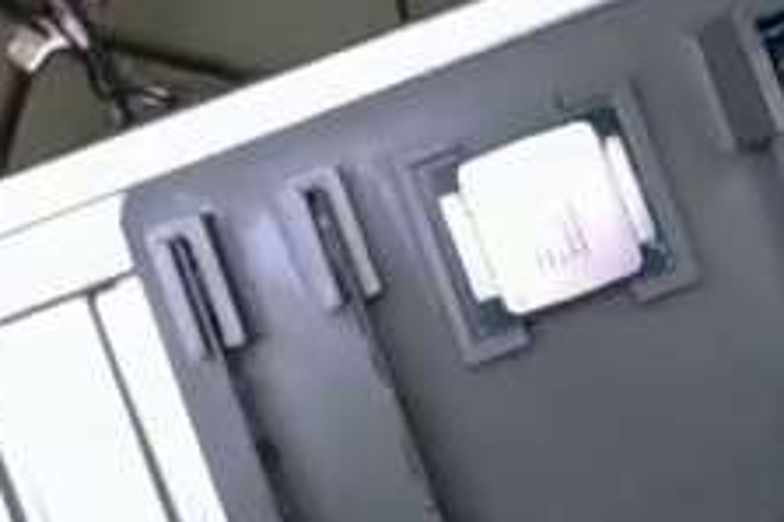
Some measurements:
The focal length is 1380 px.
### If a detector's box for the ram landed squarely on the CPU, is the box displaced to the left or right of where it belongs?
right

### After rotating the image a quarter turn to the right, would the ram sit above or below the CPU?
above

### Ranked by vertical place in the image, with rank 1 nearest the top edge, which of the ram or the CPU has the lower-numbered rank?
the CPU

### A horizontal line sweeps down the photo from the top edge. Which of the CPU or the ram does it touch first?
the CPU

